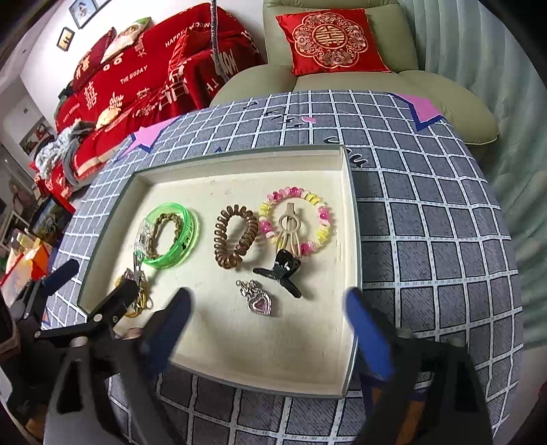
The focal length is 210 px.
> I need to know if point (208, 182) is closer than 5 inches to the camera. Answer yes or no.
No.
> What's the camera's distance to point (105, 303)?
Approx. 4.2 inches.
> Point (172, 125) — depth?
Approx. 15.5 inches.
